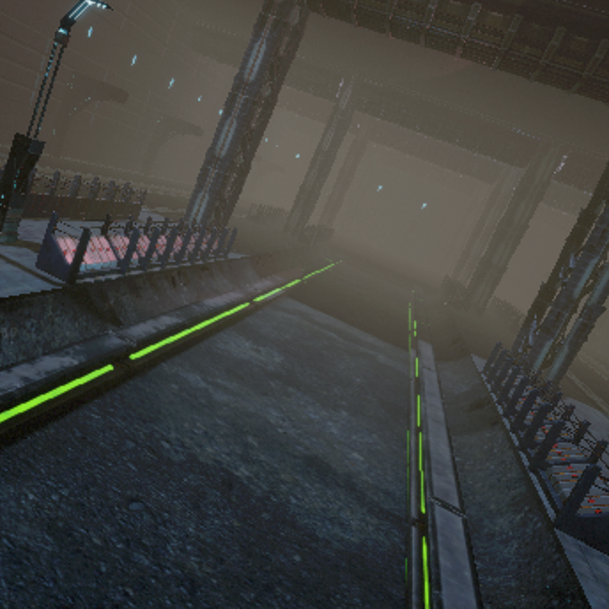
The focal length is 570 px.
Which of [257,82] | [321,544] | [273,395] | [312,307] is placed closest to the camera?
[321,544]

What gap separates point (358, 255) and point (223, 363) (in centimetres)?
3666

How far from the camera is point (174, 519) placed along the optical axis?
772 centimetres

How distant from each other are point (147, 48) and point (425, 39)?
22557 millimetres

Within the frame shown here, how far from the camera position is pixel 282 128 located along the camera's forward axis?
246 feet

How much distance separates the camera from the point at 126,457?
8.54 m

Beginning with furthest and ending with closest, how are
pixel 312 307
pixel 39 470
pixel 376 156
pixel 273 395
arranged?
1. pixel 376 156
2. pixel 312 307
3. pixel 273 395
4. pixel 39 470

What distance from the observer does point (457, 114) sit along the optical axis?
38423 millimetres

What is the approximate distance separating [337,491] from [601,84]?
1648cm

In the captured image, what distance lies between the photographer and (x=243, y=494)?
29.8 feet

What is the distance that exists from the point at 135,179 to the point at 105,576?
111ft

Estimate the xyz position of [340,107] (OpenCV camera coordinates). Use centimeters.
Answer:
(224, -1395, 4018)

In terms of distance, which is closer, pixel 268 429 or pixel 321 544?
pixel 321 544

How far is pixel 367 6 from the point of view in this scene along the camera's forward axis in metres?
20.3

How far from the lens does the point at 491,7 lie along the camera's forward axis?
19428 millimetres

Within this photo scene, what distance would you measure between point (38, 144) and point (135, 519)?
8.60 meters

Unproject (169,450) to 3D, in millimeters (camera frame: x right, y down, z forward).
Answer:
(-2313, 2423, 9291)

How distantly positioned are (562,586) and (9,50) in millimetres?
28864

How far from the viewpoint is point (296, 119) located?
74.8m

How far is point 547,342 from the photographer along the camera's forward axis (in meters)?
20.7

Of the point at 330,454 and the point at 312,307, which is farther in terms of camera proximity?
the point at 312,307

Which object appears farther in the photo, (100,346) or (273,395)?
(273,395)

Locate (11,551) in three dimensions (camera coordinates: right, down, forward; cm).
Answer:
(-324, 271, 591)
